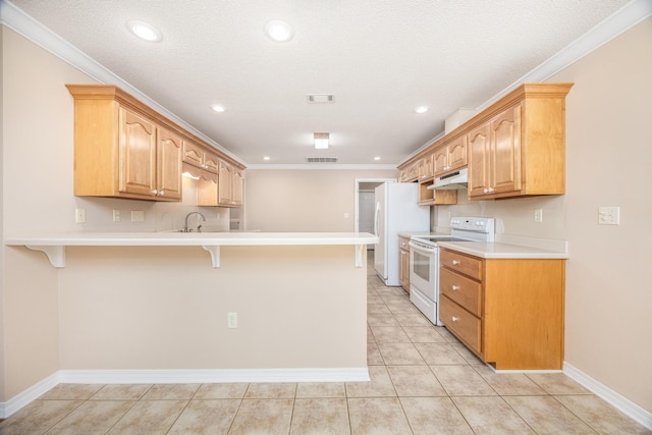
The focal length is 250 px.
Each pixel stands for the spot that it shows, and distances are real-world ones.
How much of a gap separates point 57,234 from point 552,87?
3597 mm

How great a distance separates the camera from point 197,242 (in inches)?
59.7

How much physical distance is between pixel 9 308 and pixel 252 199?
4464mm

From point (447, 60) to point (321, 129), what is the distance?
1.83 m

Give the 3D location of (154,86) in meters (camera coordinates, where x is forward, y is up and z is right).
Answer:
(2.29, 1.19, -1.55)

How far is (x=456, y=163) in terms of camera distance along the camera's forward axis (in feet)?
9.13

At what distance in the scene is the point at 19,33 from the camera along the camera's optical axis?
59.6 inches

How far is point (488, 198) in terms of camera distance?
2.34 metres

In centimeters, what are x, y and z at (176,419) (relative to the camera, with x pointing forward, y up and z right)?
(147, -117, -87)

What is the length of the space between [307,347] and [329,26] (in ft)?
7.01

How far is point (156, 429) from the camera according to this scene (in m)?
1.40

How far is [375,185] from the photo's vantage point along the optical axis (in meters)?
7.96

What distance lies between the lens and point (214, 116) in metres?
2.99

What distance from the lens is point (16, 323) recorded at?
1536 millimetres

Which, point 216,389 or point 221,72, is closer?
point 216,389

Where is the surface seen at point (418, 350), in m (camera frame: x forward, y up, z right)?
(2.20, -1.16, 0.80)

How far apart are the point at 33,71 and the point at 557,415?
385 centimetres

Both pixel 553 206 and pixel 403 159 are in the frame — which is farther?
pixel 403 159

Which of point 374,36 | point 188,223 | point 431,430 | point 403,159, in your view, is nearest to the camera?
point 431,430

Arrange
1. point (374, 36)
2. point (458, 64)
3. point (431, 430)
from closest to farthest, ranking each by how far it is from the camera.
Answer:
point (431, 430) → point (374, 36) → point (458, 64)

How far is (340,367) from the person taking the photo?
181 centimetres

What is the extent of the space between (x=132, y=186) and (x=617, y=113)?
11.2ft

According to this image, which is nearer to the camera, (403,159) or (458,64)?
(458,64)
